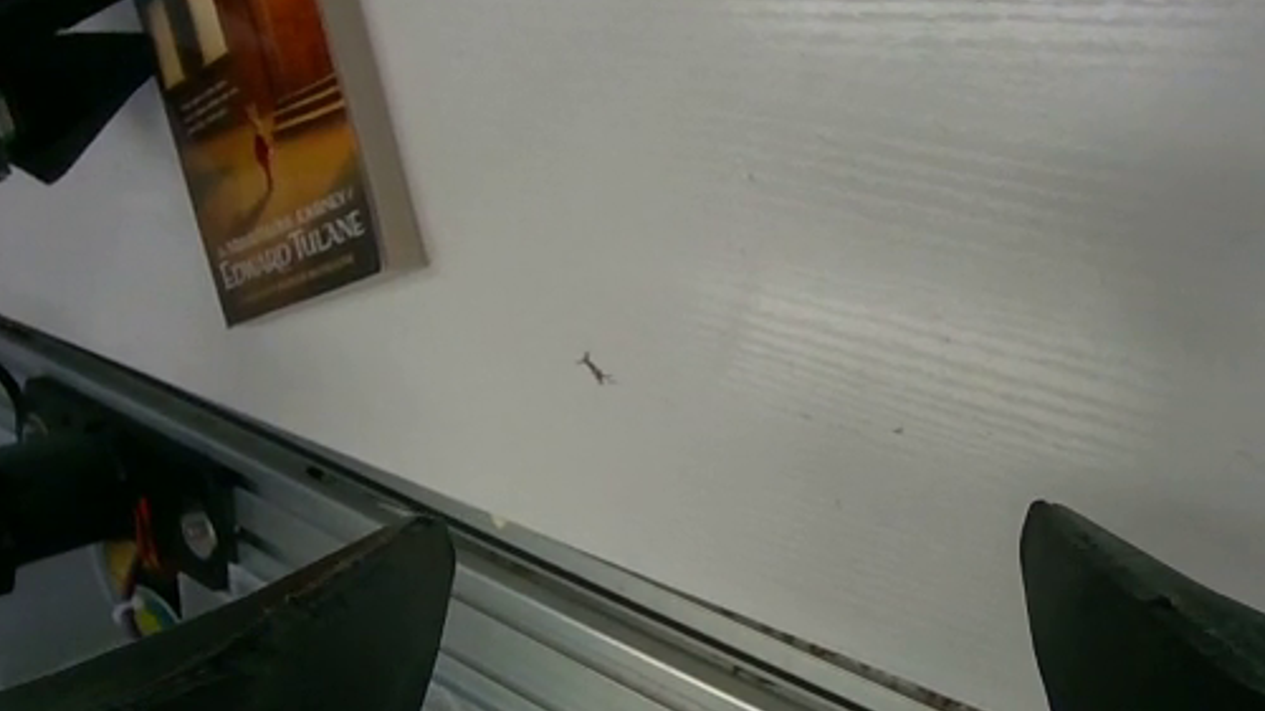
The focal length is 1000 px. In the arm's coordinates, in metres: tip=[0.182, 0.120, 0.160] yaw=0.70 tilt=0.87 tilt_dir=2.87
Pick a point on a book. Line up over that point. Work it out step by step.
Book: at (266, 67)
Going straight down, the gripper lands at: (1041, 384)
Gap right in the picture ≈ -0.306 m
Gap up in the picture ≈ 0.104 m
Picture right, in the arm's axes = (cos(yaw), sin(yaw)) = (cos(0.70), sin(0.70)) = (0.765, 0.644)
Picture up, in the arm's axes = (-sin(yaw), cos(yaw)) = (-0.644, 0.765)
Move = gap right × picture right + gap up × picture up = -0.306 × (0.765, 0.644) + 0.104 × (-0.644, 0.765) = (-0.301, -0.118) m
New position = tip + move = (0.182, 0.120) + (-0.301, -0.118) = (-0.119, 0.002) m
Distance to move = √((-0.301)² + (-0.118)²) = 0.323 m
Already lined up (within 0.02 m)? 0.323 ≥ 0.02, so no
